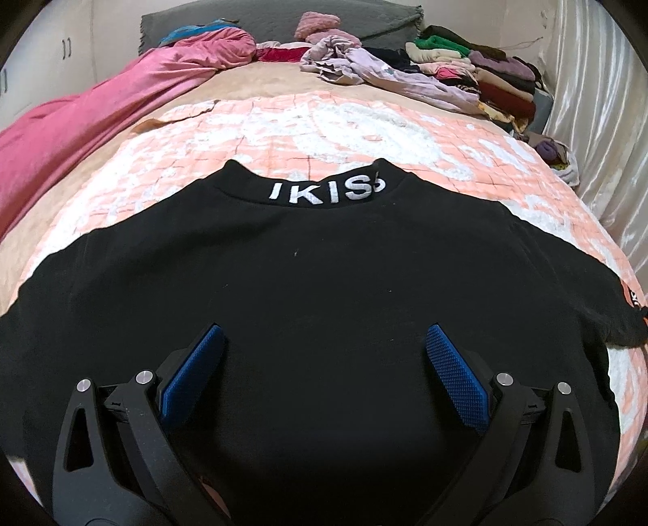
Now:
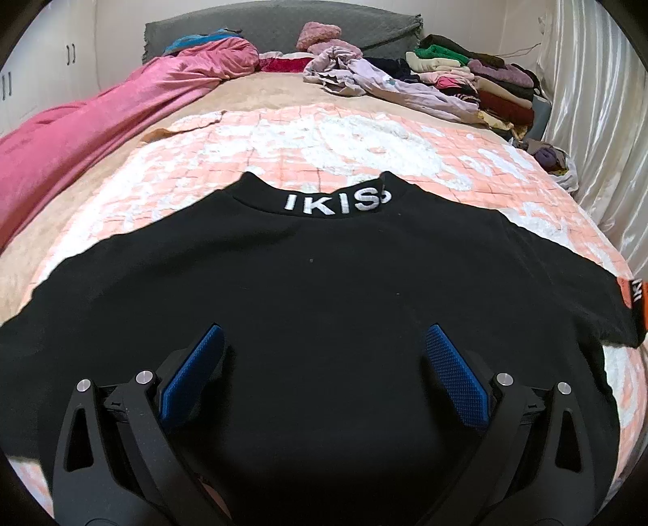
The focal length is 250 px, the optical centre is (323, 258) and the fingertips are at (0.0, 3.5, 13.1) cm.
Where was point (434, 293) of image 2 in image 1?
[430, 290]
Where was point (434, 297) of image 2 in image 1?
[431, 294]
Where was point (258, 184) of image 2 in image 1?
[242, 172]
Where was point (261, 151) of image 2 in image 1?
[251, 139]
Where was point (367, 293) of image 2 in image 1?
[355, 290]
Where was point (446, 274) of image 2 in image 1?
[443, 270]
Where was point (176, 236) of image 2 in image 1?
[157, 230]
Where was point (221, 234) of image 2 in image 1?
[199, 226]
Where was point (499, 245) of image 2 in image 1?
[500, 238]
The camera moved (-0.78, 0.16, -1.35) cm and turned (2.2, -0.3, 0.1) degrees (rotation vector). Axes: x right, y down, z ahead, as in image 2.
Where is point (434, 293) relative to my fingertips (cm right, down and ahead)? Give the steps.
Match in image 1: (430, 290)
Lens distortion: small
Corrected for the turn = (430, 290) rotated by (-2.2, 0.3, -0.1) degrees = (432, 300)
Parallax in y = 300 - 293 = 7 px, too small to triangulate
Depth ≈ 14.6 cm
Right of the camera ≈ 7.0 cm
Down from the camera ≈ 2.3 cm
Offset = (right, down, depth) - fingertips = (7.0, 2.3, 14.6) - (0.0, 3.5, 13.1) = (7.0, -1.2, 1.5) cm
Between the fingers? no
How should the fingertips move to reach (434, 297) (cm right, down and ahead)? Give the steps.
Match in image 1: (431, 294)
Lens distortion: small
Corrected for the turn = (431, 294) rotated by (-2.2, 0.3, -0.1) degrees = (433, 304)
Parallax in y = 304 - 297 = 7 px, too small to triangulate
Depth ≈ 14.5 cm
Right of the camera ≈ 7.0 cm
Down from the camera ≈ 2.5 cm
Offset = (right, down, depth) - fingertips = (7.0, 2.5, 14.5) - (0.0, 3.5, 13.1) = (7.0, -1.0, 1.4) cm
Between the fingers? no
